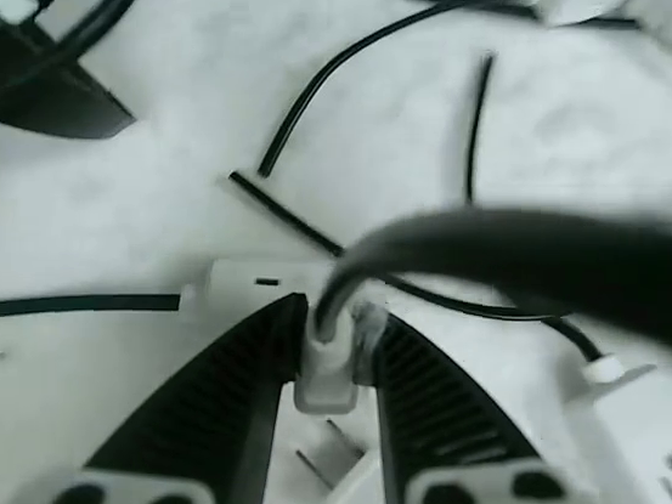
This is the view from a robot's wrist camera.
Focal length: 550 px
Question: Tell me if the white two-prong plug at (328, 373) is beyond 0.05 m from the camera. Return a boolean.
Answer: True

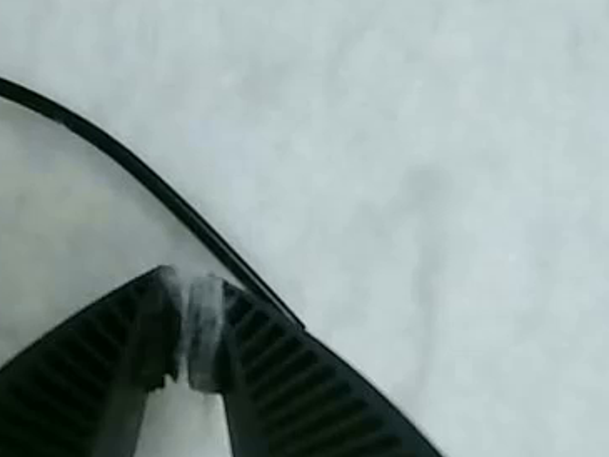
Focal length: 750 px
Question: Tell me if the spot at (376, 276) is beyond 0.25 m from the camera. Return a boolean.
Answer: False

